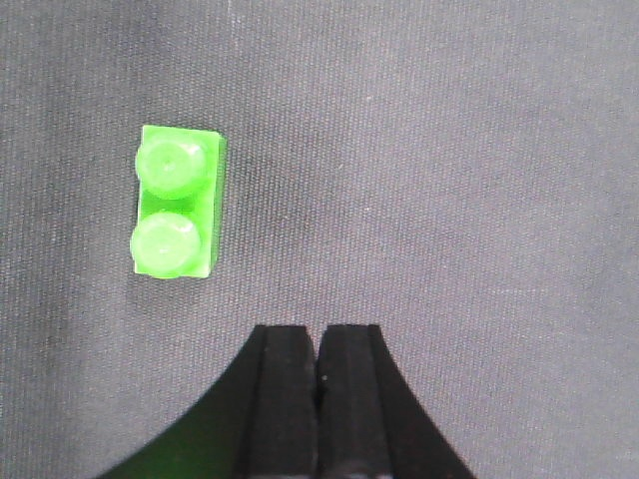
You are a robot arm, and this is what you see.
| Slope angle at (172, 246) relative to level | 4 deg |
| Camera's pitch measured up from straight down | 9 deg |
